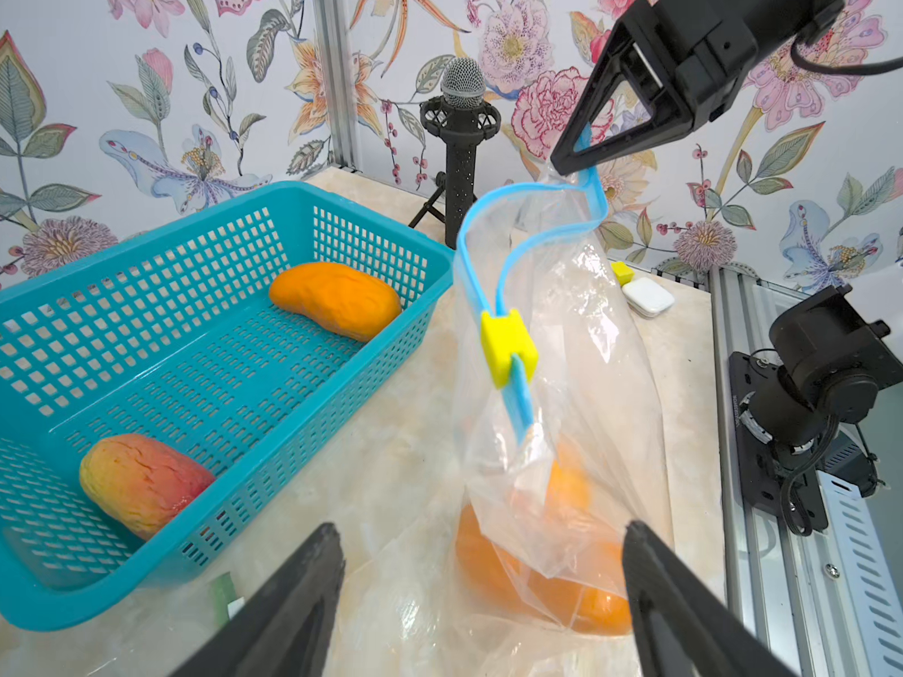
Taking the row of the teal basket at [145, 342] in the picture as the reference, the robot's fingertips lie below it.
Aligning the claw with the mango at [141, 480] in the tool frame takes 22.6 cm left and 10.9 cm down.
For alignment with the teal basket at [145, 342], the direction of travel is left.
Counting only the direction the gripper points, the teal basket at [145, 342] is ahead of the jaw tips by 25.7 cm.
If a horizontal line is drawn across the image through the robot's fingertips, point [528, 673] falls below it.
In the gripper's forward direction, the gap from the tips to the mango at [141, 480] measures 11.9 cm.
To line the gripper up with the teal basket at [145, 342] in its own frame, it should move 32.4 cm left and 8.6 cm down.
